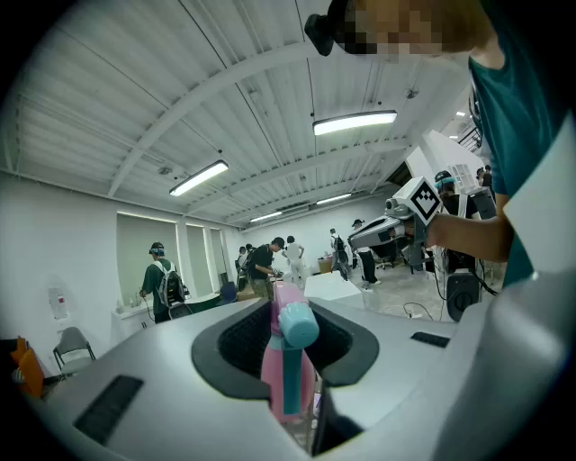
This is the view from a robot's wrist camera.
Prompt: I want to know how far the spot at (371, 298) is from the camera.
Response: 2.22 m

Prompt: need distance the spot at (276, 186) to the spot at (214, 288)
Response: 3.62 m

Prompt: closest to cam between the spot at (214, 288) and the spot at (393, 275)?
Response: the spot at (393, 275)

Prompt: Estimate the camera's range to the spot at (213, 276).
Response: 3.89 m

